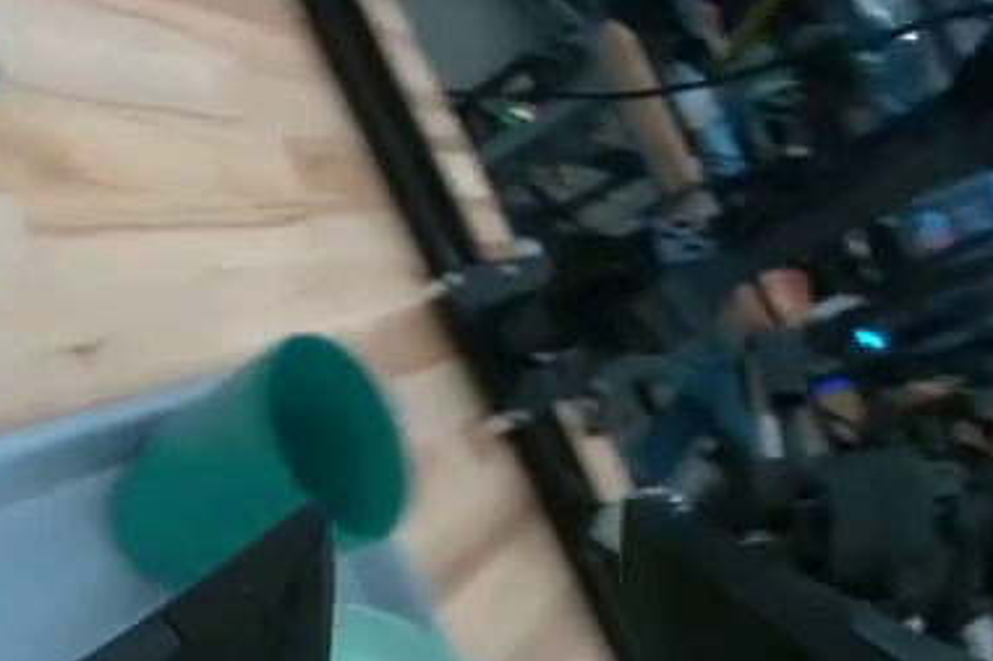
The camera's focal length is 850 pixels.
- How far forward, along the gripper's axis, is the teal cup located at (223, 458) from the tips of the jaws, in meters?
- 0.172 meters.
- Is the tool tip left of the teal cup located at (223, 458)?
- No.
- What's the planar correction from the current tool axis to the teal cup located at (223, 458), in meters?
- 0.071 meters to the left and 0.066 meters down.
